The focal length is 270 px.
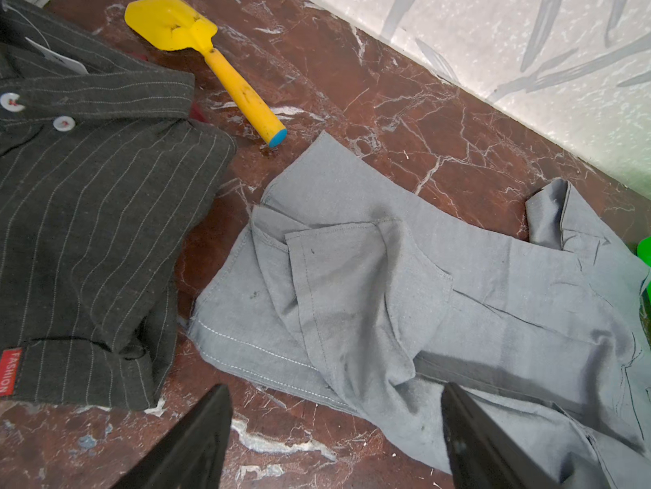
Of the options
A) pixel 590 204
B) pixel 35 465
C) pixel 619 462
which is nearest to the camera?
pixel 35 465

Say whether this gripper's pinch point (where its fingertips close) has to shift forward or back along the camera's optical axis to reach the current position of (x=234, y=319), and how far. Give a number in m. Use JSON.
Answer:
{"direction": "forward", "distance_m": 0.130}

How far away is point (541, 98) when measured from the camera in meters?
0.431

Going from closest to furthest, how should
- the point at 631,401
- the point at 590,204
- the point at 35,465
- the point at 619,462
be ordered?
the point at 35,465, the point at 619,462, the point at 631,401, the point at 590,204

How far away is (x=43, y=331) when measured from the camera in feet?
0.563

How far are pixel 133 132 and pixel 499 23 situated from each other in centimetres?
46.1

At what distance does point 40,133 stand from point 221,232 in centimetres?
13.0

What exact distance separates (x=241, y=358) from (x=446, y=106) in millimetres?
407

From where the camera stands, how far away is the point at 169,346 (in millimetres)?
208

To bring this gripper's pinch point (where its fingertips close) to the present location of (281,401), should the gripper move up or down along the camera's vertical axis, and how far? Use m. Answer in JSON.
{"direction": "down", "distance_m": 0.076}

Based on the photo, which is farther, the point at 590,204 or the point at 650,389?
the point at 590,204

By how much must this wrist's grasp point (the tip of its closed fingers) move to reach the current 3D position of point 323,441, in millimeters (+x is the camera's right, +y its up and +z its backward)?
(-4, -109, -144)

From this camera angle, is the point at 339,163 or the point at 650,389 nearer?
the point at 339,163

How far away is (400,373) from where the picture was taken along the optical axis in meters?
0.223

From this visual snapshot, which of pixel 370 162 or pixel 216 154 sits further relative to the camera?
pixel 370 162

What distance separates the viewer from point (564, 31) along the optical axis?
0.352 m

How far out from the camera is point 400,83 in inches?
15.00

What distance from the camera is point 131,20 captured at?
0.288 m

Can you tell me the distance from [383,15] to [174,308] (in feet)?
1.485

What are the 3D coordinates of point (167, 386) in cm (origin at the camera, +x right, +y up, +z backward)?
(-12.3, -10.3, -21.9)

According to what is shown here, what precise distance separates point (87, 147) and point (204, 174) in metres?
0.070

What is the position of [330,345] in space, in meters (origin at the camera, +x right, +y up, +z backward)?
(0.005, -0.087, -0.252)

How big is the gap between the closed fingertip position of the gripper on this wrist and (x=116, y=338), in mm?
144

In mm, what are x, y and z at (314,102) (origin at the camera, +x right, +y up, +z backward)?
(-13, 160, -331)

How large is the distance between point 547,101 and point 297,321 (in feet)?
1.693

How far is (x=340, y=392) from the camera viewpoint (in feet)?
0.792

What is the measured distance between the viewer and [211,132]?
218 millimetres
